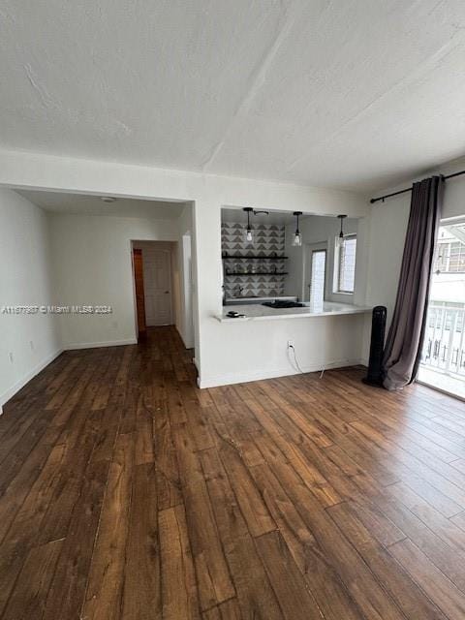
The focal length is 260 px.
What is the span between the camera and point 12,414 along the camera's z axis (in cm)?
263

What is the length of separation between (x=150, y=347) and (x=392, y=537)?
4396 mm

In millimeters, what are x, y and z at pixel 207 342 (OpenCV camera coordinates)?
(-299, 392, 3131)

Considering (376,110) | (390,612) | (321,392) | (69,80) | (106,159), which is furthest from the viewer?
(321,392)

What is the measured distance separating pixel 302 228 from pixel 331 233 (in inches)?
39.6

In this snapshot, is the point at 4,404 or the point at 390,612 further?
the point at 4,404

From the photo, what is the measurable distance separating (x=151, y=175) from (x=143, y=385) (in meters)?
2.44

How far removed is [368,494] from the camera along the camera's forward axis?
64.5 inches

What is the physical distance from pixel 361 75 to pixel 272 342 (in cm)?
269

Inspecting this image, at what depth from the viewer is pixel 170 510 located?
5.03 feet

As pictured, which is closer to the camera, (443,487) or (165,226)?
(443,487)

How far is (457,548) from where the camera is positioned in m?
1.31

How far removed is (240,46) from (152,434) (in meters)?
2.68

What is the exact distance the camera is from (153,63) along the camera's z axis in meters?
1.32

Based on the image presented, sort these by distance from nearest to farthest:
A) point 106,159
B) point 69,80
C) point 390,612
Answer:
point 390,612, point 69,80, point 106,159

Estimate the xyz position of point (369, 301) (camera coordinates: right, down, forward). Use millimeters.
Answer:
(1995, -120, 3771)

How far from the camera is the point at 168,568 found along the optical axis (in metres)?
1.22

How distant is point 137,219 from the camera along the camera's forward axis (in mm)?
4922

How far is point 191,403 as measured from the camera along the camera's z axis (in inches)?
111

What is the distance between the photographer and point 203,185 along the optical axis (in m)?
2.88

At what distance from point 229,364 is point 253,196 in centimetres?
208

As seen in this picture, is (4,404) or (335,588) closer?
(335,588)

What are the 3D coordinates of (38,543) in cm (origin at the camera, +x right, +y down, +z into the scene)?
(-100, 121, 134)
